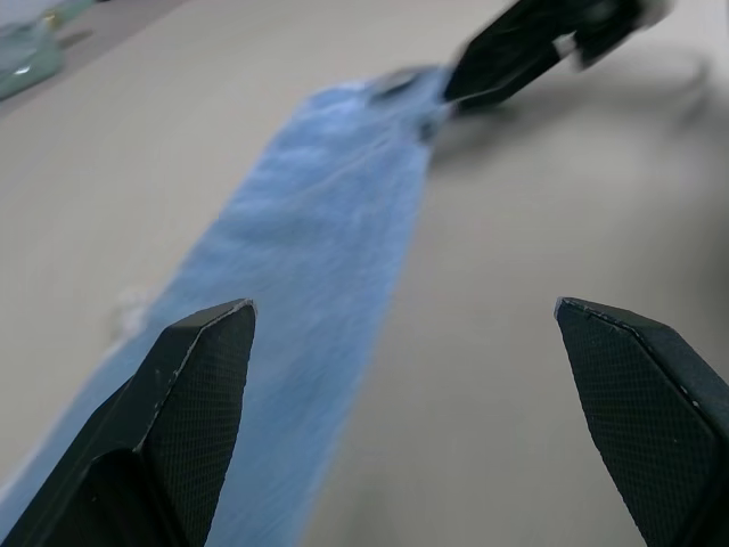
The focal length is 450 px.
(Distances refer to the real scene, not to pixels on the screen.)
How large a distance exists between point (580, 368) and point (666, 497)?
31mm

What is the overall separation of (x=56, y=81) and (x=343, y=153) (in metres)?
0.376

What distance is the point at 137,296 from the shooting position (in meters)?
0.224

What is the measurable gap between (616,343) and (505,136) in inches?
8.31

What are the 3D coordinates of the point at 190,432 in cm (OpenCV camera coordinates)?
(-2.6, 2.3, 6.7)

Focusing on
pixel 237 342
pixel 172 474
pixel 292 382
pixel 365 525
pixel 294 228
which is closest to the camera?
pixel 172 474

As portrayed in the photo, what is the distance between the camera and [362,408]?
16.4 centimetres

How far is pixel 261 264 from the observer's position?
0.219 metres

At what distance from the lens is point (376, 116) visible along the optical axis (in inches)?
11.45

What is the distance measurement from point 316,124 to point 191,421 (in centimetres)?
26.3

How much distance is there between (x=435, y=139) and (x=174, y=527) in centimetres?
25.0

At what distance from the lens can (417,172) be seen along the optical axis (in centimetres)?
24.9

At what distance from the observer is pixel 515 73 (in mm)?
241

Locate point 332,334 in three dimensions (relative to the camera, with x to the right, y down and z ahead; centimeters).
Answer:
(-1.3, 2.4, 18.5)

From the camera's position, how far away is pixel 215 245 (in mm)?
237

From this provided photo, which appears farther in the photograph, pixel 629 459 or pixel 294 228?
pixel 294 228

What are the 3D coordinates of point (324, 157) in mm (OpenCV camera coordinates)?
(-24, -70, 270)

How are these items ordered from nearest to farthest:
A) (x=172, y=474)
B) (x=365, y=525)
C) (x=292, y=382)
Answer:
1. (x=172, y=474)
2. (x=365, y=525)
3. (x=292, y=382)

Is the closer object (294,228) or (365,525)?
(365,525)

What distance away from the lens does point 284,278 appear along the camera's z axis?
210mm

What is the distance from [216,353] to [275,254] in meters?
0.147

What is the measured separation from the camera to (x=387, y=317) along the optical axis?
7.53 inches

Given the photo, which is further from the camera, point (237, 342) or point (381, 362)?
point (381, 362)
